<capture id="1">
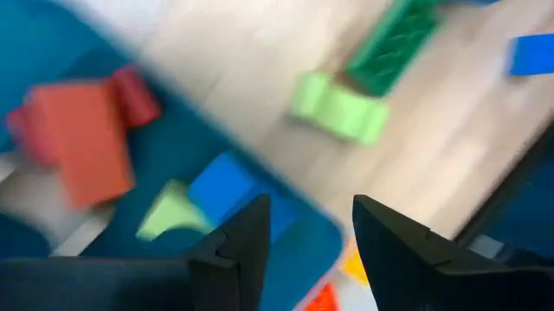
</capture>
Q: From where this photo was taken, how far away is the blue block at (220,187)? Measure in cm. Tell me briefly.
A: About 14.3 cm from the camera.
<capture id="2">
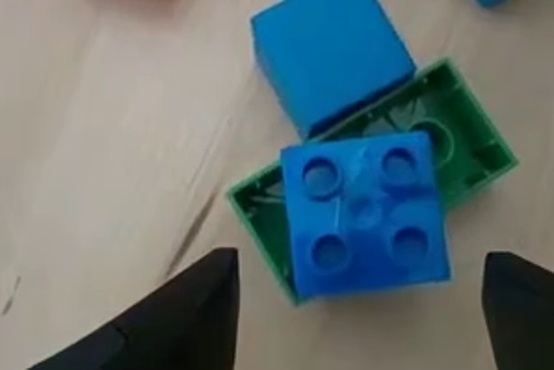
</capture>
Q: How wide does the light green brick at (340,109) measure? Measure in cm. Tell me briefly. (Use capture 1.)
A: I'd put it at 3.2 cm.
